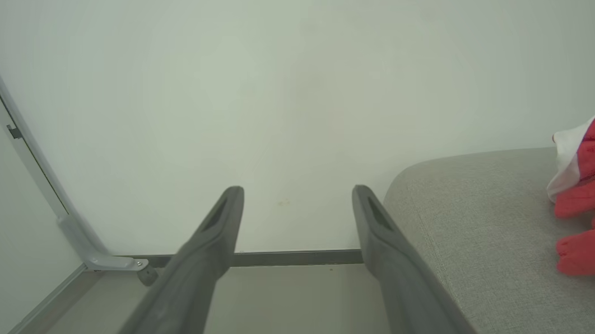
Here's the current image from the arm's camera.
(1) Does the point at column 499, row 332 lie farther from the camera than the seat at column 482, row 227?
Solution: no
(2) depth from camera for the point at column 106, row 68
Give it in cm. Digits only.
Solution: 61.2
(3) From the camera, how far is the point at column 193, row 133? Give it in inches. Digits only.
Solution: 25.4
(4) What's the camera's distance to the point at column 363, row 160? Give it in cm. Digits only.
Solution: 60.2
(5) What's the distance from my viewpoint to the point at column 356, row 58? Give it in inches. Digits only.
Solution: 20.4
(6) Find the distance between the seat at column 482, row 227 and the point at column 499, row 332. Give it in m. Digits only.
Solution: 0.130
